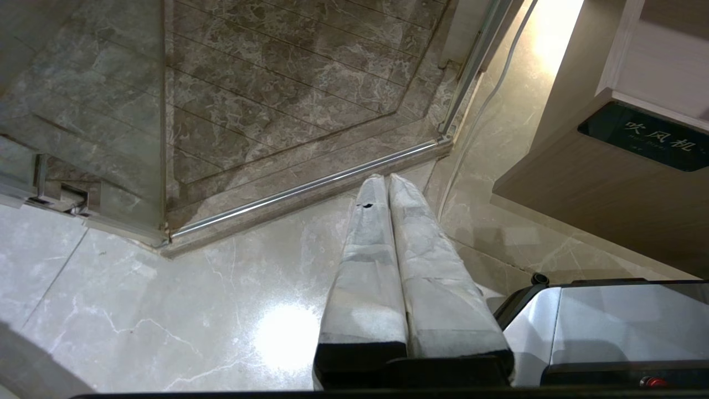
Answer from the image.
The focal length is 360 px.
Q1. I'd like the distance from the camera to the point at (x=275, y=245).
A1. approx. 59.5 cm

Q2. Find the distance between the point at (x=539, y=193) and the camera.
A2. approx. 40.8 cm

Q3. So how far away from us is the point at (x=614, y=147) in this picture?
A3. approx. 28.0 cm

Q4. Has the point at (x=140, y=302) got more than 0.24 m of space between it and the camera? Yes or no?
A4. yes

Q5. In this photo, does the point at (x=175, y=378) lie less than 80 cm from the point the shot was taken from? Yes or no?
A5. yes

